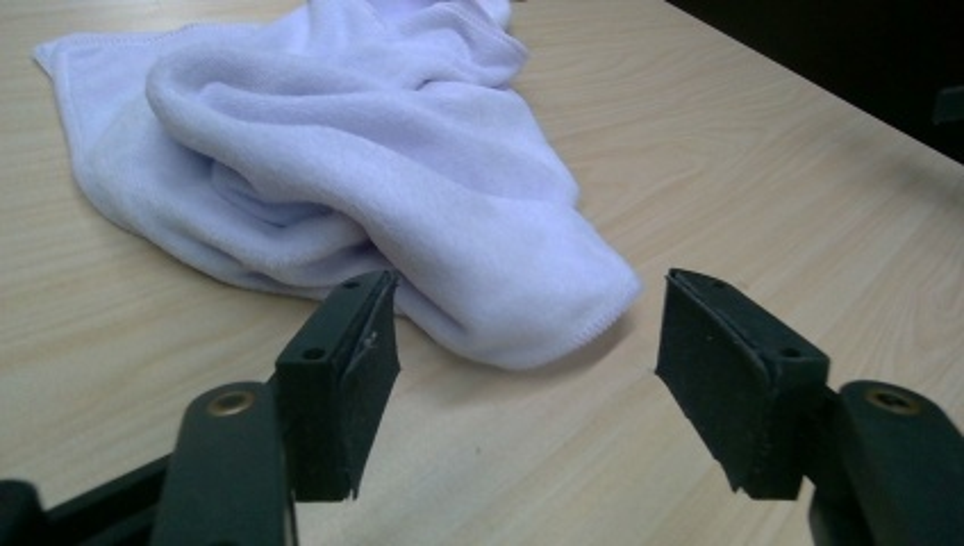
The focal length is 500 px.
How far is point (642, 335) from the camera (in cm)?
23.1
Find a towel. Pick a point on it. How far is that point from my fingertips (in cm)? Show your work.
Where the fingertips would meet: at (524, 306), depth ≈ 11.4 cm
Towel: at (312, 146), depth ≈ 17.6 cm
Forward = object depth - fingertip depth = 17.6 - 11.4 = 6.2 cm
Right of the fingertips ≈ -7.0 cm
Down from the fingertips ≈ -5.3 cm
Total distance = √(forward² + right² + down²) = √(6.2² + (-7.0)² + (-5.3)²) = 10.7 cm
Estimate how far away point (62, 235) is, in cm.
18.9
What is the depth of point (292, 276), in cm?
18.8
